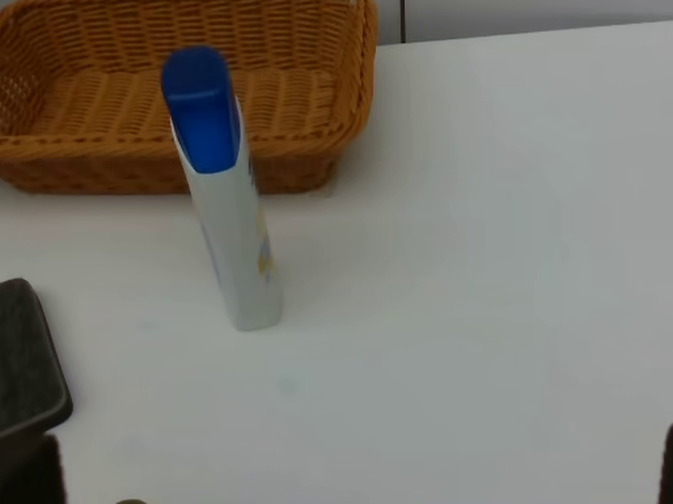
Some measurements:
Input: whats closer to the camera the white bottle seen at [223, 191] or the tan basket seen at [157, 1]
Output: Closer: the white bottle
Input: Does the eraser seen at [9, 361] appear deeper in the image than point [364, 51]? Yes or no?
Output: no
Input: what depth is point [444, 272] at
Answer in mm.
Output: Looks like 489 mm.
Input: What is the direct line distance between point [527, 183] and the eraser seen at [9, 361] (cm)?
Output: 33.8 cm or so.
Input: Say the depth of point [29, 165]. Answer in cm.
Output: Looks like 52.4 cm.
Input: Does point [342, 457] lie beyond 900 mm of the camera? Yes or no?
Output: no
